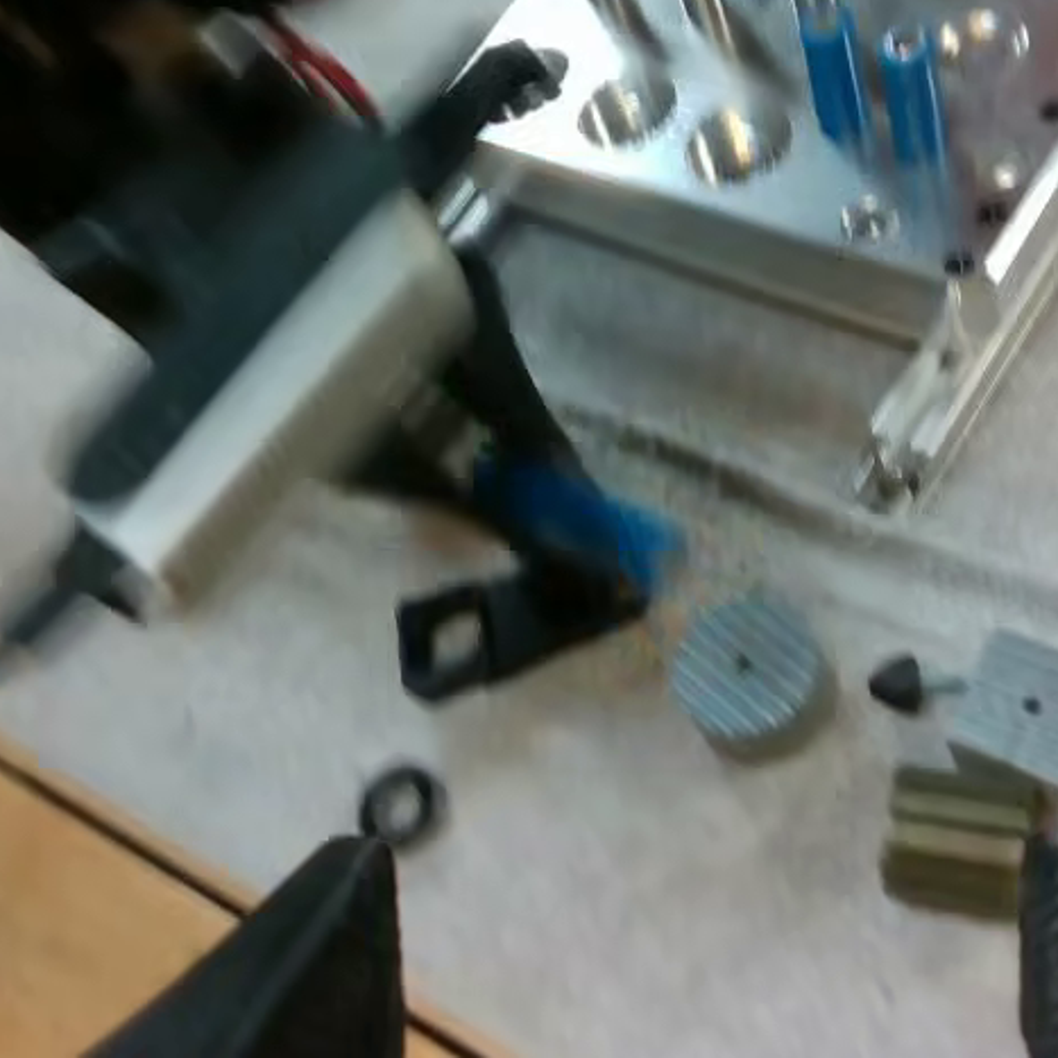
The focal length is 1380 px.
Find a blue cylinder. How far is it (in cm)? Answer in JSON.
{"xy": [907, 50], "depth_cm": 44.9}
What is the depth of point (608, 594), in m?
0.49
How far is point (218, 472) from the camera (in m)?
0.21
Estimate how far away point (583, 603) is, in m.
0.49
